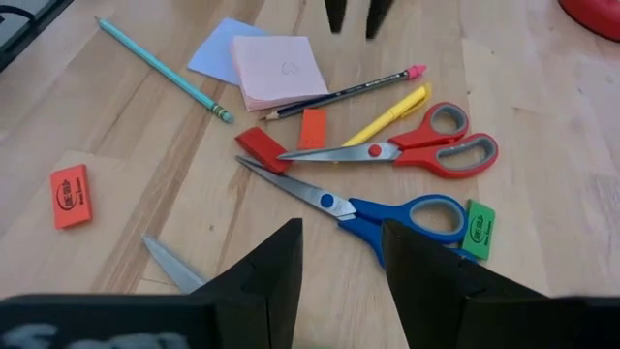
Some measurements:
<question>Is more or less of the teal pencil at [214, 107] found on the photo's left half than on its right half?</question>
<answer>more</answer>
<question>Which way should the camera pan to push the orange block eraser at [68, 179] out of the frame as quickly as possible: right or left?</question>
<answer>right</answer>
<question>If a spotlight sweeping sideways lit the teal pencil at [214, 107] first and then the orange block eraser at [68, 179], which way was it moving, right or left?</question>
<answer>left</answer>
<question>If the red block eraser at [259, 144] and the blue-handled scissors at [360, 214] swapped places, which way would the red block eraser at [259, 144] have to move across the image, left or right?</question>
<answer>right</answer>
